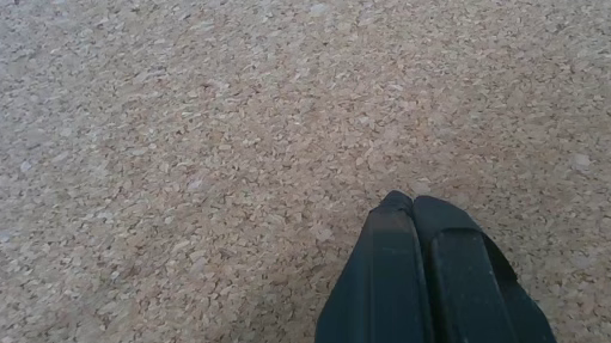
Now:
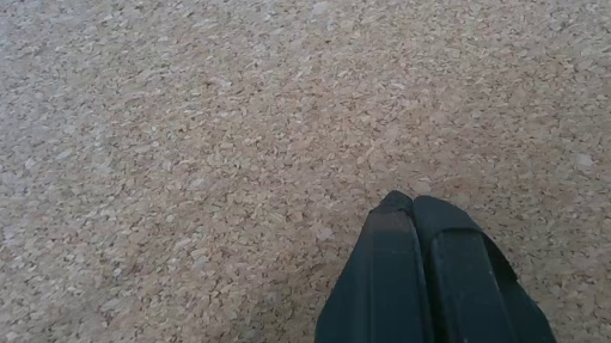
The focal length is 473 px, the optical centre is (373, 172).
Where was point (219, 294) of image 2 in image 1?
[218, 296]
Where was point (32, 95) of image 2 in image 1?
[27, 97]
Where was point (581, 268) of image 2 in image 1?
[581, 267]
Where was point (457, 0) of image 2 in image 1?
[453, 3]
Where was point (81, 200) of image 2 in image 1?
[78, 202]
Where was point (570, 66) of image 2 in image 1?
[567, 67]
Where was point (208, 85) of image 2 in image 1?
[206, 87]
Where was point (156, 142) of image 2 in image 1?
[153, 144]
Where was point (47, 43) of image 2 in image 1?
[42, 46]
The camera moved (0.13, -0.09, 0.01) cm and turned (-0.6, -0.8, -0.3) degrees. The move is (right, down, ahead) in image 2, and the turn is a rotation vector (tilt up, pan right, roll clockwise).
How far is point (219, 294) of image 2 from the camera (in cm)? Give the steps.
Same point in image 1: (218, 296)
Lens distortion: small
Without the rotation = (218, 296) rotated by (0.6, 0.8, 0.3) degrees = (225, 289)
Disparity in x = 225 - 219 = 6 px, too small to triangulate
Depth by eye: about 9.7 cm
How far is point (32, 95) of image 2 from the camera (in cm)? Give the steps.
Same point in image 1: (27, 97)
Lens distortion: too large to triangulate
Depth by eye: about 13.2 cm
